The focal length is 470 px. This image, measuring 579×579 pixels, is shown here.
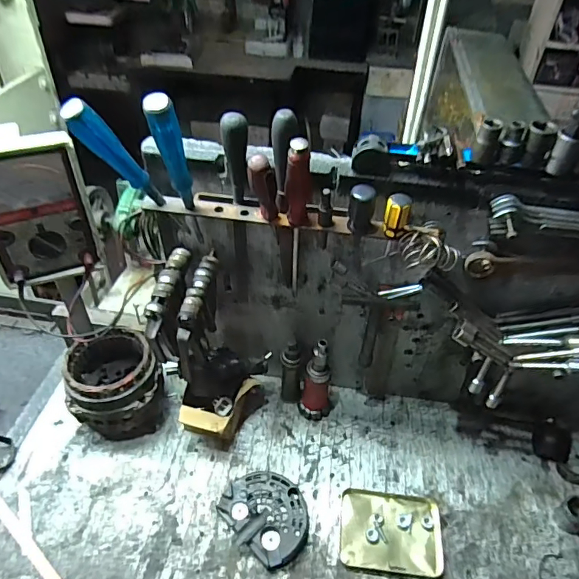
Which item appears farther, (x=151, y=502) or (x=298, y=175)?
(x=151, y=502)

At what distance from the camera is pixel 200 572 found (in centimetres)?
57.9

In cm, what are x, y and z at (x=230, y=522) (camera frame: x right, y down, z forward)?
(-7.6, 30.2, 61.5)

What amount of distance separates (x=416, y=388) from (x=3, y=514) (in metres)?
0.602

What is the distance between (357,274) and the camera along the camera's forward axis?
592 mm

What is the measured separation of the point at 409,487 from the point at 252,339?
30.8 centimetres

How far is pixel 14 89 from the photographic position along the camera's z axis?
0.939 metres

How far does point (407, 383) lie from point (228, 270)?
0.330m

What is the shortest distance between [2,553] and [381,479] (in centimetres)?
49.6

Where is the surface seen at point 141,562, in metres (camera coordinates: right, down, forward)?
(-0.183, 0.337, 0.585)

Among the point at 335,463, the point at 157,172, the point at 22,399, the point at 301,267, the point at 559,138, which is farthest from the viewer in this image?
the point at 22,399

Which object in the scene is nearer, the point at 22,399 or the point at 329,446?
the point at 329,446

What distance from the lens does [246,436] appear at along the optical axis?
0.711 meters

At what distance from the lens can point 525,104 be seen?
754mm

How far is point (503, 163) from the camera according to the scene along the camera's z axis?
18.49 inches

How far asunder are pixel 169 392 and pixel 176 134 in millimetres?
455

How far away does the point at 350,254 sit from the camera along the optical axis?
57.7 cm

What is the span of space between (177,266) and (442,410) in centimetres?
46.8

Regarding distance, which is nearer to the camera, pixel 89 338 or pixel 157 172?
pixel 157 172

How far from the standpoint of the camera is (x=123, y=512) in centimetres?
62.9

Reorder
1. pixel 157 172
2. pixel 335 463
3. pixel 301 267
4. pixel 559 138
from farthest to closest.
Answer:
pixel 335 463 → pixel 301 267 → pixel 157 172 → pixel 559 138

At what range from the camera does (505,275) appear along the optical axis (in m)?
0.568

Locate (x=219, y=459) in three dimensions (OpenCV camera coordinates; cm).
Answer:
(-10.1, 24.6, 68.5)
